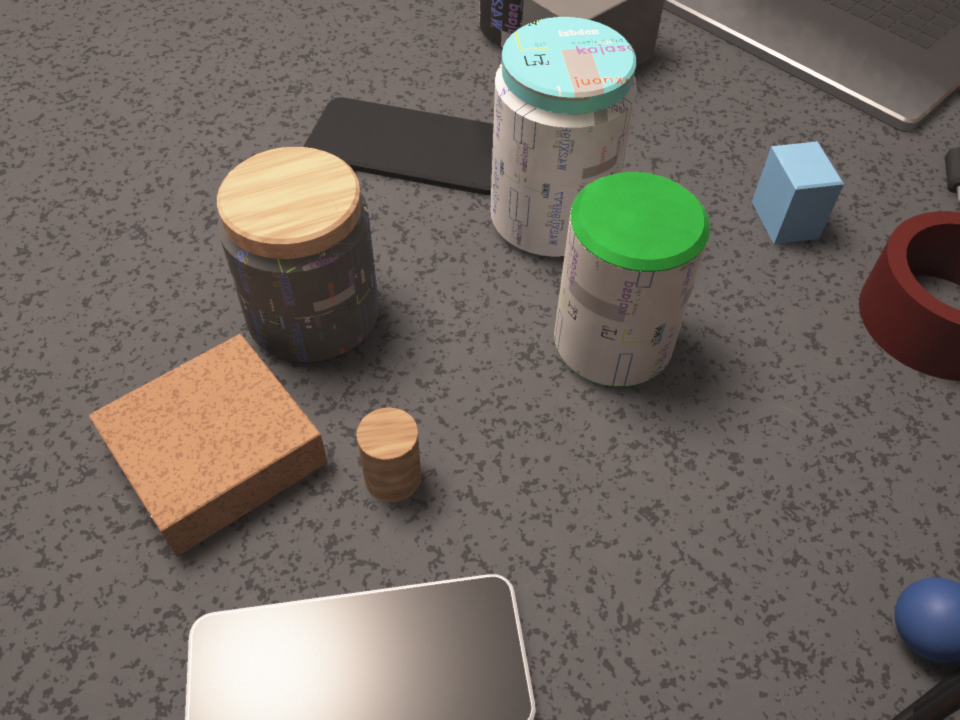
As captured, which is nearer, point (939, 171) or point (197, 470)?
point (197, 470)

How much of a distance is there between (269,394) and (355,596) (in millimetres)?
122

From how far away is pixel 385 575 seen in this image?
457 millimetres

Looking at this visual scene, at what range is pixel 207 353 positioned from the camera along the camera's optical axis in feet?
1.649

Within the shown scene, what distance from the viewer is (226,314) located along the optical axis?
56.1 cm

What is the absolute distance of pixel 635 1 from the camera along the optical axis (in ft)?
2.193

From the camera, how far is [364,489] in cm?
48.7

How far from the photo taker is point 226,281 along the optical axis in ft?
1.895

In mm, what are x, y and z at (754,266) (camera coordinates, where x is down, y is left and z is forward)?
(-63, -185, 594)

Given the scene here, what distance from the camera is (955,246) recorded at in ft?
1.862

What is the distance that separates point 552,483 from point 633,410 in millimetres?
71

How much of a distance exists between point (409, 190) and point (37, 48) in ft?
1.168

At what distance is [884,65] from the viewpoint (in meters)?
0.715

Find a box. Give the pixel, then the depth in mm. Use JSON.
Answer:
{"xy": [209, 442], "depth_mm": 467}

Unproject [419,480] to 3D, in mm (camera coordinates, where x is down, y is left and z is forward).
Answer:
(67, 33, 486)

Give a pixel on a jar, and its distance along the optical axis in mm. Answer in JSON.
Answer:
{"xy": [299, 252], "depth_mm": 463}

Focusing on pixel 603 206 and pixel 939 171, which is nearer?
pixel 603 206

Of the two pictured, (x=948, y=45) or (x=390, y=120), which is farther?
(x=948, y=45)

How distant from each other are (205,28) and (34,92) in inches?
5.84
